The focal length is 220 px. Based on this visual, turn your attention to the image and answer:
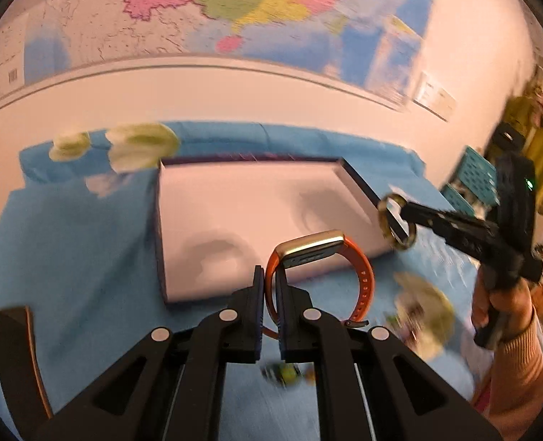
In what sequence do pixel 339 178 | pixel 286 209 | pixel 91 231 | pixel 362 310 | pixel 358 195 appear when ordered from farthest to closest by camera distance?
1. pixel 339 178
2. pixel 358 195
3. pixel 286 209
4. pixel 91 231
5. pixel 362 310

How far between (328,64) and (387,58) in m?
0.151

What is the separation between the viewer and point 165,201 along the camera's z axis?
0.237 m

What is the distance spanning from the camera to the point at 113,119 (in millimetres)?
253

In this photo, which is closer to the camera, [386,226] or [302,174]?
[386,226]

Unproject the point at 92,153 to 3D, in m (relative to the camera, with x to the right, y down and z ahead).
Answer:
(-0.280, -0.104, 0.249)

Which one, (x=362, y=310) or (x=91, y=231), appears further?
(x=91, y=231)

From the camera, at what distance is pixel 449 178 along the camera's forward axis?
31.42 inches

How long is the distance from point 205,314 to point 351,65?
445 millimetres

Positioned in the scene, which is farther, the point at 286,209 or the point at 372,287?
the point at 286,209

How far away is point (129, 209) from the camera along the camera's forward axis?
0.717 feet

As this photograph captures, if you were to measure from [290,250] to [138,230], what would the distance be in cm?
17.5

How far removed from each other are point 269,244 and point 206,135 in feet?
0.676

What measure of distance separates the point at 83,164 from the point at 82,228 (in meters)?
0.147

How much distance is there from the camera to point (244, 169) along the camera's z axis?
0.987 feet

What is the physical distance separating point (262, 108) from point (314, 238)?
0.296m

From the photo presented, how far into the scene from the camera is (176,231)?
0.708ft

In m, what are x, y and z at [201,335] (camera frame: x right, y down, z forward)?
(-0.023, 0.038, 0.064)

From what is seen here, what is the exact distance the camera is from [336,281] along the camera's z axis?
8.85 inches

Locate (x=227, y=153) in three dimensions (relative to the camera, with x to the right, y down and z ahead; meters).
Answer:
(-0.072, -0.110, 0.344)

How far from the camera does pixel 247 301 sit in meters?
0.088

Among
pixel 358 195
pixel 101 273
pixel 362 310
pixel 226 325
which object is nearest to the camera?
pixel 226 325

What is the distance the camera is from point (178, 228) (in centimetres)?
21.8
